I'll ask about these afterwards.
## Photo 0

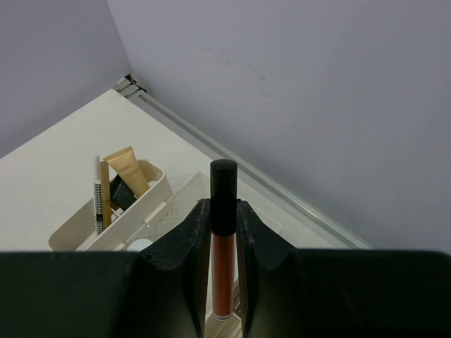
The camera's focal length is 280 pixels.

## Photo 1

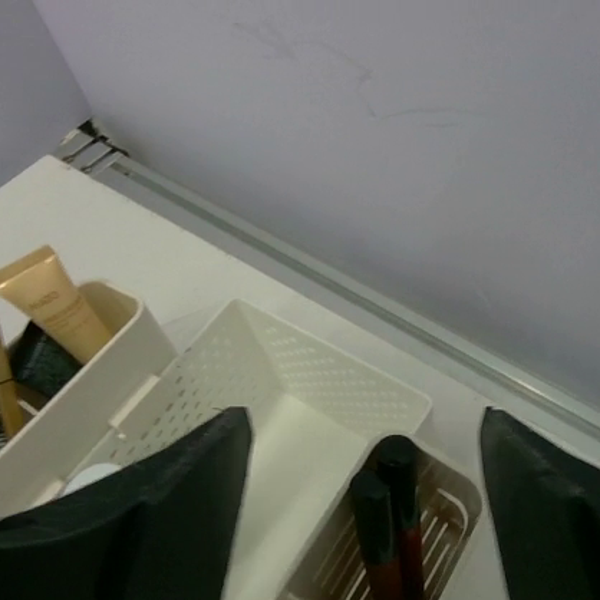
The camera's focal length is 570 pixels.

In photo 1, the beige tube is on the left.
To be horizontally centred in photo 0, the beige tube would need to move right.
